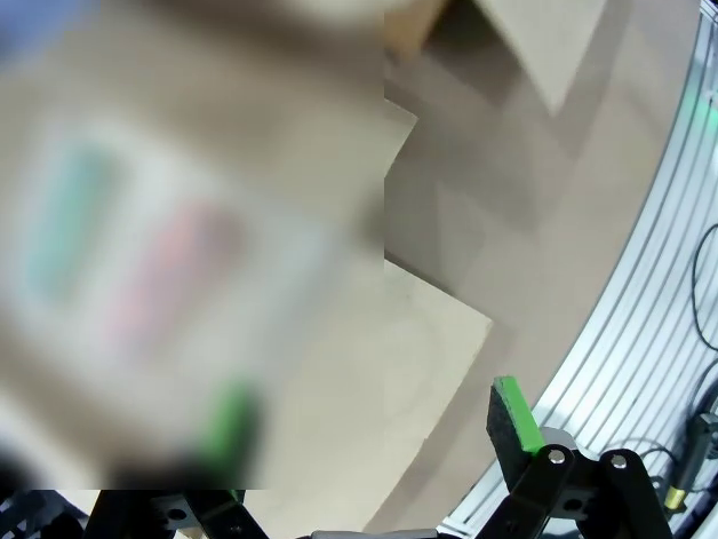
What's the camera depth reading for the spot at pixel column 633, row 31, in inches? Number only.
12.2
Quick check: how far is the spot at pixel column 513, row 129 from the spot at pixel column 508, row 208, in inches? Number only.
2.7
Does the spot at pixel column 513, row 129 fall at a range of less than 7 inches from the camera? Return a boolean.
False
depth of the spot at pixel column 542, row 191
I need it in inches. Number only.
12.8
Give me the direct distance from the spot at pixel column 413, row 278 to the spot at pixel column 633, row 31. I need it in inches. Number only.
13.8
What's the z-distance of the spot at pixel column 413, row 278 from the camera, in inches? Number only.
12.7
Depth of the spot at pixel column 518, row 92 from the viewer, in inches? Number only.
12.5
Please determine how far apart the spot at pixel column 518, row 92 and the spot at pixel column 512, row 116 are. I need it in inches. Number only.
0.9
